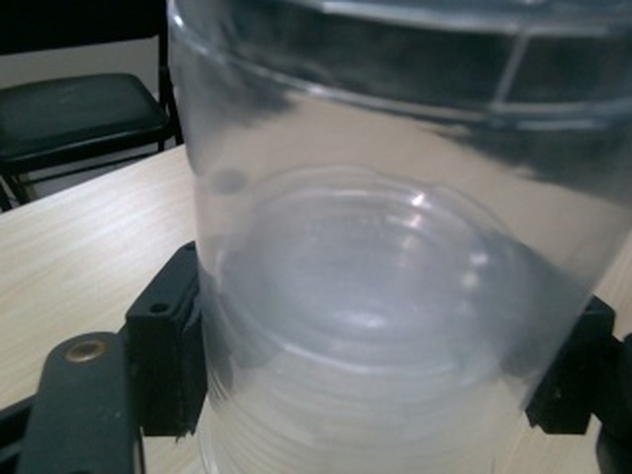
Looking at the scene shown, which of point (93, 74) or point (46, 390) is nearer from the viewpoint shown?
point (46, 390)

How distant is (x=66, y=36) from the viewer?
82.7 cm

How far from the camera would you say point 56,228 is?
344 millimetres

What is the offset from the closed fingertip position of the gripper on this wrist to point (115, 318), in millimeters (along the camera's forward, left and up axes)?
(164, 139, -46)

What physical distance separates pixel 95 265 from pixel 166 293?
275mm

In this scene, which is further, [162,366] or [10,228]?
[10,228]

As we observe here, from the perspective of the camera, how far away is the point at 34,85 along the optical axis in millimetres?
1088

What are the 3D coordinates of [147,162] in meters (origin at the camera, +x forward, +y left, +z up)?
(0.425, 0.169, 0.074)

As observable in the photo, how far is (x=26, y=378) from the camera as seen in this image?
0.796 ft

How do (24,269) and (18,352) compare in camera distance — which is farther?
(24,269)

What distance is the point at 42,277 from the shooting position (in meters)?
0.302

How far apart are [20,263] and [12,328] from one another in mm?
64

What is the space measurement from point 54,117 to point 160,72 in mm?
265

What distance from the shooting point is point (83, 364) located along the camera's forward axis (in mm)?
62

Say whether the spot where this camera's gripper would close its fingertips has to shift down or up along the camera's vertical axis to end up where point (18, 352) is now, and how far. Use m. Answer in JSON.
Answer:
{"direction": "down", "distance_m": 0.063}

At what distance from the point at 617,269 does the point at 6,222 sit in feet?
1.621

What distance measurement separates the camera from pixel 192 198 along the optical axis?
38.2cm

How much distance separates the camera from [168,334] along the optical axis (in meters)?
0.070

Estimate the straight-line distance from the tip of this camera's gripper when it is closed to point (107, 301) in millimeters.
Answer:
234

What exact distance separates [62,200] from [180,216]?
0.109m

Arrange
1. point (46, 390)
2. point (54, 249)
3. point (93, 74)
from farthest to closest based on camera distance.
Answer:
1. point (93, 74)
2. point (54, 249)
3. point (46, 390)

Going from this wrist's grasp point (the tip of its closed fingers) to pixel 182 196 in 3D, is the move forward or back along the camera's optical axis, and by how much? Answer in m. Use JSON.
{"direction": "forward", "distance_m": 0.272}

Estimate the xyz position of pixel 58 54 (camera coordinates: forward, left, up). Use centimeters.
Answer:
(119.5, 73.2, 51.9)

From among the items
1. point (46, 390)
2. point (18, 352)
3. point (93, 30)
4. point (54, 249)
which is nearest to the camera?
point (46, 390)

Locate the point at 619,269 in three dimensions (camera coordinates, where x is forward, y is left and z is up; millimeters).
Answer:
(340, -239, -26)

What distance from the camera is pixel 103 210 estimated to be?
36.4 centimetres

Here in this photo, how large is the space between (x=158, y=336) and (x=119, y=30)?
0.994 metres
